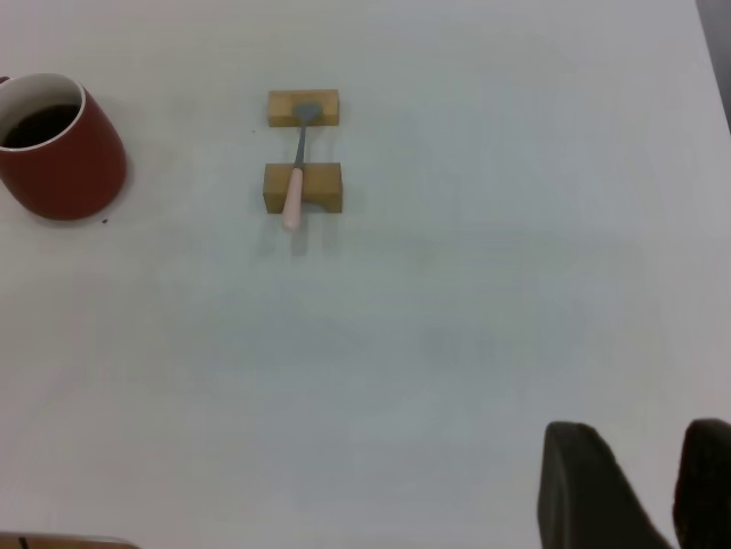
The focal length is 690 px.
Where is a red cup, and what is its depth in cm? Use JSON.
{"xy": [55, 148], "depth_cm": 49.5}
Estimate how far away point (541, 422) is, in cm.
47.0
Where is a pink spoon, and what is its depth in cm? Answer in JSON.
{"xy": [295, 184], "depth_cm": 53.1}
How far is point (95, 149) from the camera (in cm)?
52.3
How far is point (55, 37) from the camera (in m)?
0.655
